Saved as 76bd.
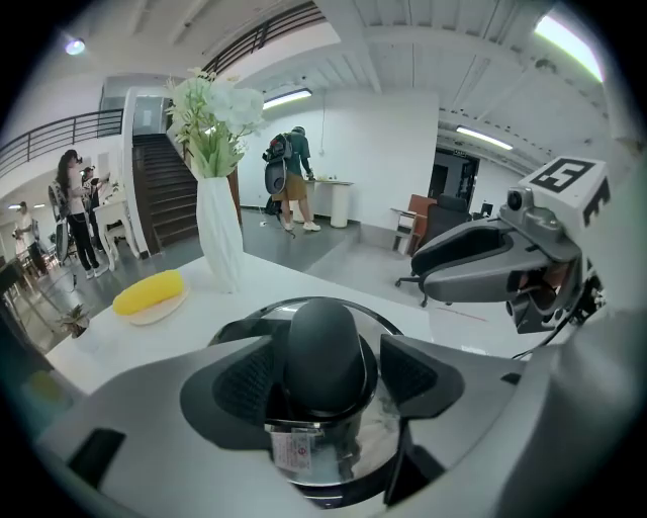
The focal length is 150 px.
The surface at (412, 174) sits seven feet from the camera.
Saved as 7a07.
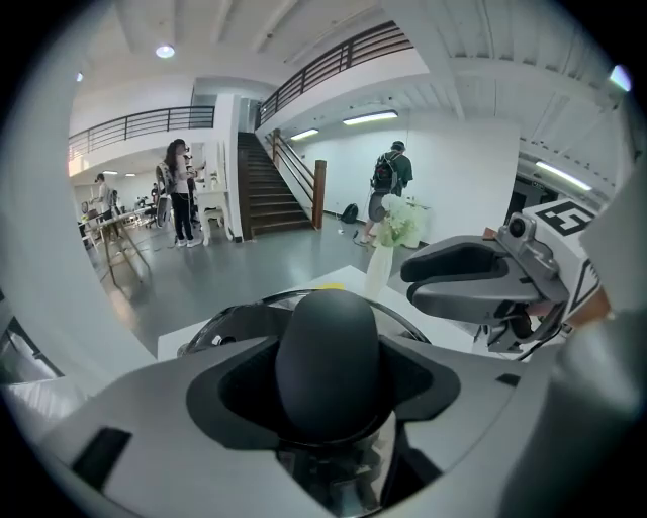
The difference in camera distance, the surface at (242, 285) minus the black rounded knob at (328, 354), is four feet.
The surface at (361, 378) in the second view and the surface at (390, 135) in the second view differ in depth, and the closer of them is the surface at (361, 378) in the second view.
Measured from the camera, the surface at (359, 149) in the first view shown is seven feet away.
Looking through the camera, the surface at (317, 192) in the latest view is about nine feet away.
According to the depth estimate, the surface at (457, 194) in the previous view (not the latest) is thirteen feet from the camera.
